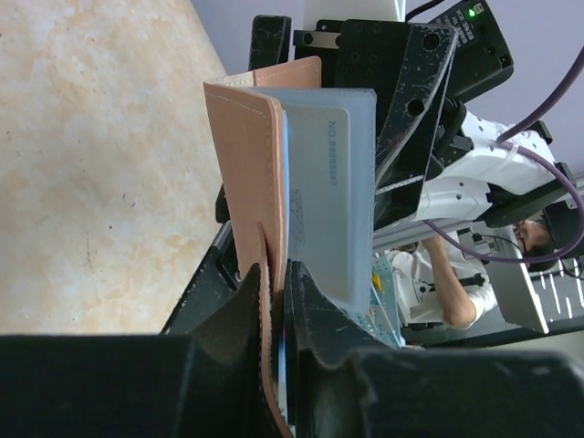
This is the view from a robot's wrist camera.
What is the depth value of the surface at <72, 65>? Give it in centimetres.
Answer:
34.6 cm.
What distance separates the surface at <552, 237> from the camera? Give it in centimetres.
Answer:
88.6 cm.
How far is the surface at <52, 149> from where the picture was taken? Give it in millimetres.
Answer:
Roughly 299 mm from the viewpoint.
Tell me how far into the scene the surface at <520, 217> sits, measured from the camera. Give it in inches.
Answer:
That's 20.3 in.
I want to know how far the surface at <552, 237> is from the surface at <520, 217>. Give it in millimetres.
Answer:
470 mm
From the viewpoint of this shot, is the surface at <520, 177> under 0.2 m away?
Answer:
No.
